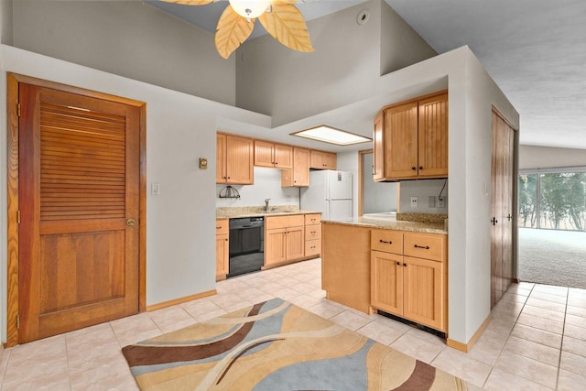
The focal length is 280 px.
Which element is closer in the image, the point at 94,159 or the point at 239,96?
the point at 94,159

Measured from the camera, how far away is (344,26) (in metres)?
2.96

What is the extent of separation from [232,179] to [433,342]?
323 centimetres

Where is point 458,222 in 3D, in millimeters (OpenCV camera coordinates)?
(1277, 212, 2135)

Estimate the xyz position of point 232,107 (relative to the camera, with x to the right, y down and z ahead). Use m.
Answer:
(-0.78, -1.12, 3.52)

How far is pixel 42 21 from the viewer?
2.61 metres

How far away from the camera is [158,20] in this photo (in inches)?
132

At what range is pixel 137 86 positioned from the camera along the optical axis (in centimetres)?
275

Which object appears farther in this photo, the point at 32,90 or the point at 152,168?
the point at 152,168

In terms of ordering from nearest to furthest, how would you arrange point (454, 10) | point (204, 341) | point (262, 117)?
point (204, 341)
point (454, 10)
point (262, 117)

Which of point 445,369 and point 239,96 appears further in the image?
point 239,96

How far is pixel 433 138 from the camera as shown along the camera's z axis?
252cm

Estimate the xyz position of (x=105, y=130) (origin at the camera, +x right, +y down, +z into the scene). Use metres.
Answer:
(-1.77, -0.62, 2.62)

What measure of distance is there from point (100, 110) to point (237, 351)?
8.08ft

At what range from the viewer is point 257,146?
4.55 metres

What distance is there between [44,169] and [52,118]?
0.44m

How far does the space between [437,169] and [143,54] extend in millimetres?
3451

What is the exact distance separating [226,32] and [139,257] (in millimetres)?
2262

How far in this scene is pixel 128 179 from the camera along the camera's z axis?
2.74m

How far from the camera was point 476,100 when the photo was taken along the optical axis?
7.36 ft

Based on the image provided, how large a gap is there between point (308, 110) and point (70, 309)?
311 centimetres

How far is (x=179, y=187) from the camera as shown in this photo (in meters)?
3.07

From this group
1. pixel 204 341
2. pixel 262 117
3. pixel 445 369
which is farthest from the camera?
pixel 262 117
